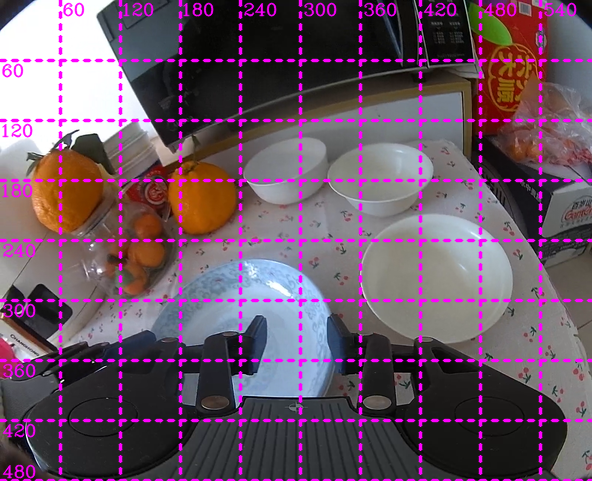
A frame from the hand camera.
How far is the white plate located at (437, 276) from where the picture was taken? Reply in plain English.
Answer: From the look of it, the white plate located at (437, 276) is 221 millimetres from the camera.
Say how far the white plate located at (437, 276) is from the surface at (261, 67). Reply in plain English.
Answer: The straight-line distance between the white plate located at (437, 276) and the surface at (261, 67) is 300 millimetres.
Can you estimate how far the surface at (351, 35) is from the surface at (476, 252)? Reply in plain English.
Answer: As the crow flies, the surface at (476, 252) to the surface at (351, 35) is 275 millimetres.
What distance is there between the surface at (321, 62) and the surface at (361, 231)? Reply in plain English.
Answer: distance from the surface at (321, 62) to the surface at (361, 231) is roughly 210 millimetres
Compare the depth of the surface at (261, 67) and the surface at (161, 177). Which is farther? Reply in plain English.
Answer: Of the pair the surface at (261, 67) and the surface at (161, 177), the one farther out is the surface at (161, 177).
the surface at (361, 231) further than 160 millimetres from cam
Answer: Yep
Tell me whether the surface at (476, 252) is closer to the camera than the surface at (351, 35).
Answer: Yep
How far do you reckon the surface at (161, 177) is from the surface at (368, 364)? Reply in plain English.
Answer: The estimated distance from the surface at (368, 364) to the surface at (161, 177) is 403 millimetres.
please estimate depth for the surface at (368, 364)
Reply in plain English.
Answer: Relative to the camera, the surface at (368, 364) sits at a depth of 75 millimetres.
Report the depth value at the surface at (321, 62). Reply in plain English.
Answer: The estimated depth of the surface at (321, 62) from the camera is 272 millimetres.
